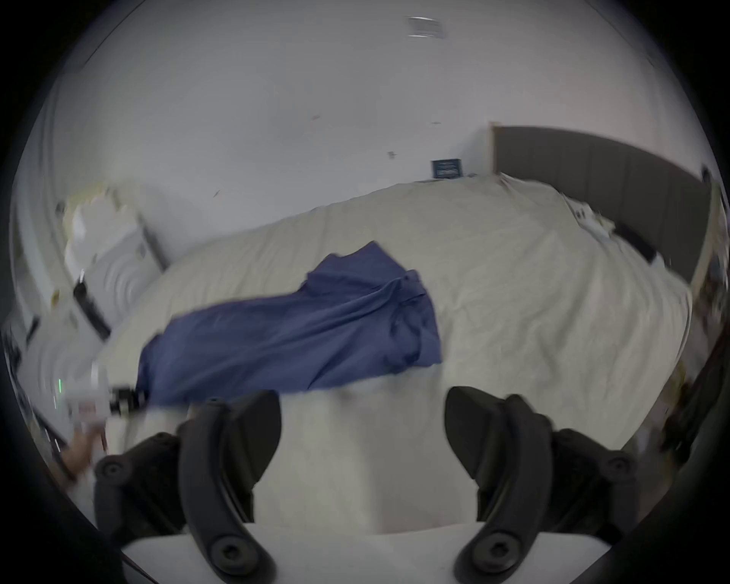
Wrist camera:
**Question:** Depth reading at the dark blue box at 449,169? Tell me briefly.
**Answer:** Roughly 1039 millimeters from the viewpoint.

